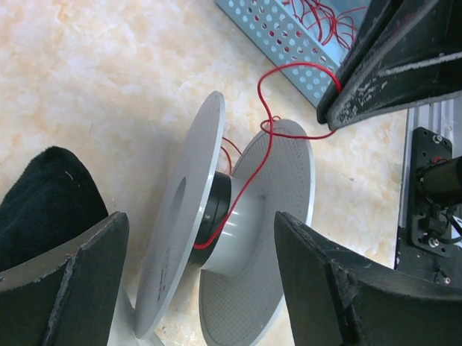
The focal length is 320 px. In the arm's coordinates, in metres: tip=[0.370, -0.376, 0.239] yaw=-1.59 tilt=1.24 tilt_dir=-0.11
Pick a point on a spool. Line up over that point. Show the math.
Spool: at (240, 280)
Spot straight below the gripper: (190, 230)
Error right in the picture: about 0.055 m
Error up in the picture: about -0.021 m
Picture right, in the arm's axes = (cos(yaw), sin(yaw)) = (cos(-1.59), sin(-1.59)) = (-0.019, -1.000)
Picture up, in the arm's axes = (-sin(yaw), cos(yaw)) = (1.000, -0.019)
Move = error right * picture right + error up * picture up = 0.055 * (-0.019, -1.000) + (-0.021) * (1.000, -0.019) = (-0.022, -0.055) m
Target = tip + move = (0.370, -0.376) + (-0.022, -0.055) = (0.348, -0.431) m
Length of the move = sqrt((-0.022)^2 + (-0.055)^2) = 0.059 m
Lined up before moving (within 0.02 m)? 0.059 >= 0.02, so no
